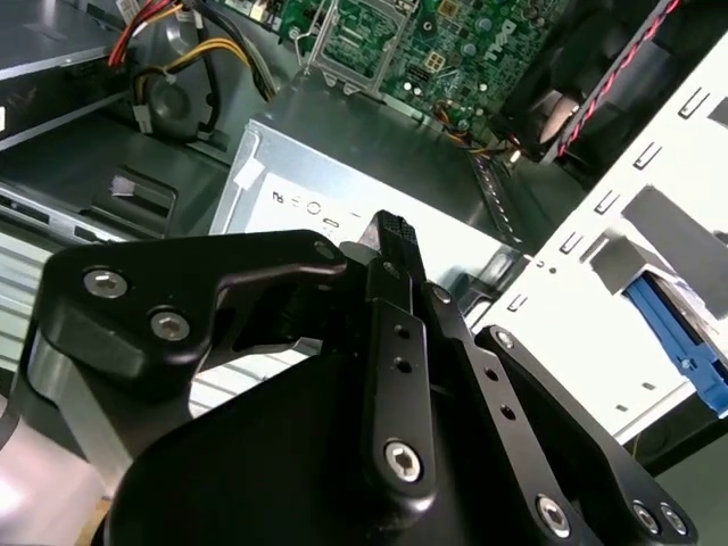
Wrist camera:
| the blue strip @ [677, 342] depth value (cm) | 30 |
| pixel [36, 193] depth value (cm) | 21 |
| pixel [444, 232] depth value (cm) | 21 |
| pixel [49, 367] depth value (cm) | 7 |
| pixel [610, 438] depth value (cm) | 10 |
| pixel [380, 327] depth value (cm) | 9 |
